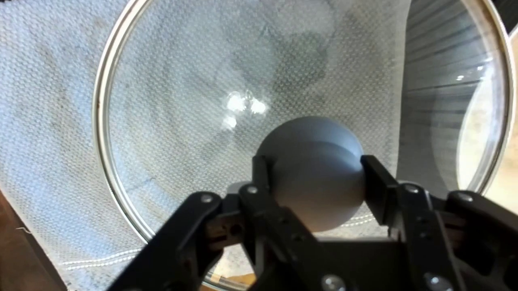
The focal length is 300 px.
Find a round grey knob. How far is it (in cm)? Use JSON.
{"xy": [314, 152], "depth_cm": 14.3}
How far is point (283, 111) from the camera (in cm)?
28.2
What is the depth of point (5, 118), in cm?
28.2
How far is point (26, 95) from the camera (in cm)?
27.3
